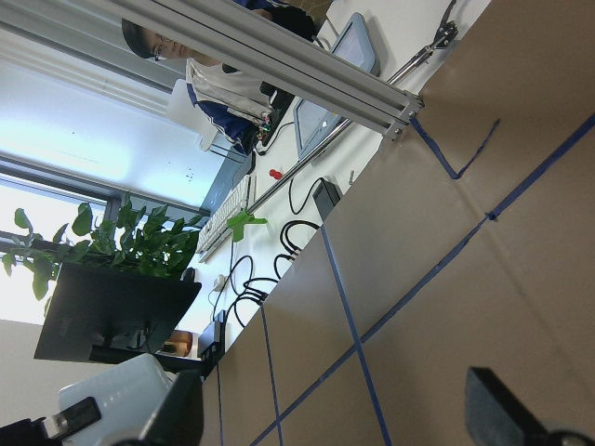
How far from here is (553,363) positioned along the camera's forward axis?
365 millimetres

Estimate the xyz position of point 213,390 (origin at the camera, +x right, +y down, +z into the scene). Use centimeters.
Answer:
(-21.1, 40.2, 101.6)

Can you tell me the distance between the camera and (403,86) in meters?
0.781

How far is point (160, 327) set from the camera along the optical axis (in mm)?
1159

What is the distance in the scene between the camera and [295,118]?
110.2cm

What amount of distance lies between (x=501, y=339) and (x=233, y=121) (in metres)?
1.456

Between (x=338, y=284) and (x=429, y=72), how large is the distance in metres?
0.389

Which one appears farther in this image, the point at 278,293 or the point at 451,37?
the point at 278,293

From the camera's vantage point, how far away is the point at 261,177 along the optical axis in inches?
50.57

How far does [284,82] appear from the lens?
20.93 inches

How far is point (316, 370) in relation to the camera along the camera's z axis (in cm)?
66.7

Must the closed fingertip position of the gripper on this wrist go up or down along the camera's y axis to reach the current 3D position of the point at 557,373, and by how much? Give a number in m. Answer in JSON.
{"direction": "down", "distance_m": 0.069}

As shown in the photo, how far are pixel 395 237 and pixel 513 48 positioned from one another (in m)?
0.263

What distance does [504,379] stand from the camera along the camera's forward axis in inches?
15.75

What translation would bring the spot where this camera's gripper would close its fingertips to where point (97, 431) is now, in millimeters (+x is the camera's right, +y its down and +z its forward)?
(-184, 118, 201)

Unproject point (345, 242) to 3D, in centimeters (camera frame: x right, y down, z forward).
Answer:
(6.8, 3.4, 68.3)

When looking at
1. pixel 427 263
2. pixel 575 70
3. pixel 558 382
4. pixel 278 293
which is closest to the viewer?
pixel 558 382

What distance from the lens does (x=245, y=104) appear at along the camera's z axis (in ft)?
5.124

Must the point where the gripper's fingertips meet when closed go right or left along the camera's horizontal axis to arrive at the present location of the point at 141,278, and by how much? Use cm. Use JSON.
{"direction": "left", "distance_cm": 38.2}

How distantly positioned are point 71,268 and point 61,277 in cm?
3.5

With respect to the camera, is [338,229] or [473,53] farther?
[338,229]

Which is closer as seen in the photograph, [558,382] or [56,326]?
[558,382]

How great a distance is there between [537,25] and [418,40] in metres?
0.331

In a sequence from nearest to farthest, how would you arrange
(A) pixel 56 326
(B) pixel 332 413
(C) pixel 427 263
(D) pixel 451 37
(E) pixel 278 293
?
(C) pixel 427 263 → (B) pixel 332 413 → (D) pixel 451 37 → (E) pixel 278 293 → (A) pixel 56 326

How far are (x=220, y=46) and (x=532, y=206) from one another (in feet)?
1.229

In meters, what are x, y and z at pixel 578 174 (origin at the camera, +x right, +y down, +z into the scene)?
(0.249, -0.042, 0.387)

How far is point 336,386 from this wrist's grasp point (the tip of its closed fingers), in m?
0.490
